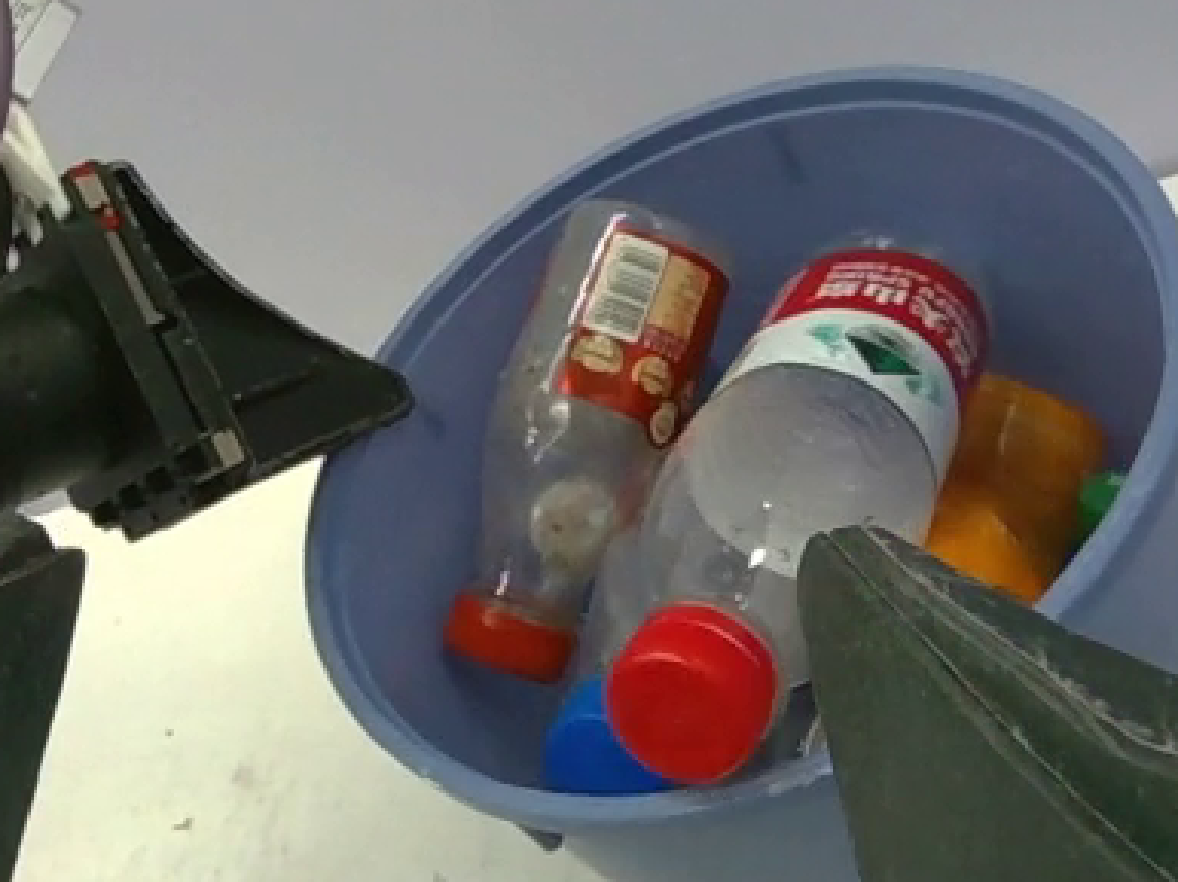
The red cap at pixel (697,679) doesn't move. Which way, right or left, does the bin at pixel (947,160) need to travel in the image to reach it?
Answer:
left
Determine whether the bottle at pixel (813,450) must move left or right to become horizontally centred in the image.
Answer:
left
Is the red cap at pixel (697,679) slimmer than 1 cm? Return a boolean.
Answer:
False
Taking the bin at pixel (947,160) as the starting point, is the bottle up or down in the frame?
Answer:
down
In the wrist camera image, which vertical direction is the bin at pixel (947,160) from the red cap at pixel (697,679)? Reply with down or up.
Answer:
up
